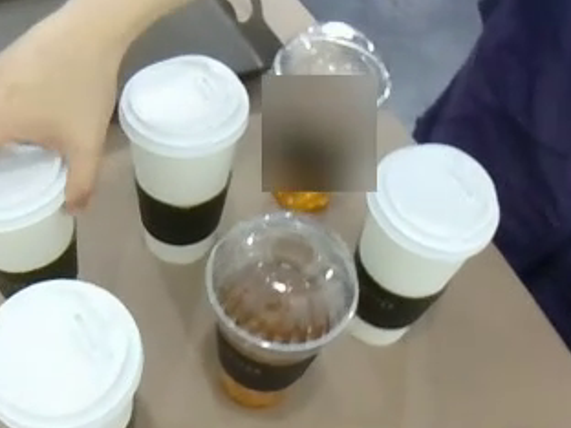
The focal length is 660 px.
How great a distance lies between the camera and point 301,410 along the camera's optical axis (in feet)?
1.622

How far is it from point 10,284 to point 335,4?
2123 mm

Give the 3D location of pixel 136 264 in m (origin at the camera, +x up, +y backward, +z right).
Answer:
(-0.041, -0.552, -0.126)

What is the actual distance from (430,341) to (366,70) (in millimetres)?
233

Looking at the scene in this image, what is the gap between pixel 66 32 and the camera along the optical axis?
352mm

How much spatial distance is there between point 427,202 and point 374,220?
0.131 ft

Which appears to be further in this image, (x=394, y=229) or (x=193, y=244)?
(x=193, y=244)

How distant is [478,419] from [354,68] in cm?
29.8

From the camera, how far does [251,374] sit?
420 mm

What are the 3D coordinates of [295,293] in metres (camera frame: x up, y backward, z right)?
(-0.044, -0.368, 0.006)

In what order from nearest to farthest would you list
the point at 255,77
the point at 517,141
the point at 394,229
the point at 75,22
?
the point at 75,22 < the point at 394,229 < the point at 517,141 < the point at 255,77

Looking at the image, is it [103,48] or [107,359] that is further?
[103,48]

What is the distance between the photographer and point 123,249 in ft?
1.837

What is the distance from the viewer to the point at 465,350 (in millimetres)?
551

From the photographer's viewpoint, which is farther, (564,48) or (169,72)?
(564,48)

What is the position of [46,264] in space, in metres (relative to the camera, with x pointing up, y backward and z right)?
(-0.031, -0.433, -0.163)

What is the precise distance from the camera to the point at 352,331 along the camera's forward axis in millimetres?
544

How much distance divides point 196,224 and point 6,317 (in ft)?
0.673

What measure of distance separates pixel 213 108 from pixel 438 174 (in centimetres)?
15.5

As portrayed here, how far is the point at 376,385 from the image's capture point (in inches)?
20.39

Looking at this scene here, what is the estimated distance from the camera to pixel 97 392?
310 mm

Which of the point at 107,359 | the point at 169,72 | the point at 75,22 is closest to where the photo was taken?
the point at 107,359

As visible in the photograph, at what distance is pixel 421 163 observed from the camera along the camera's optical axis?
44.0cm
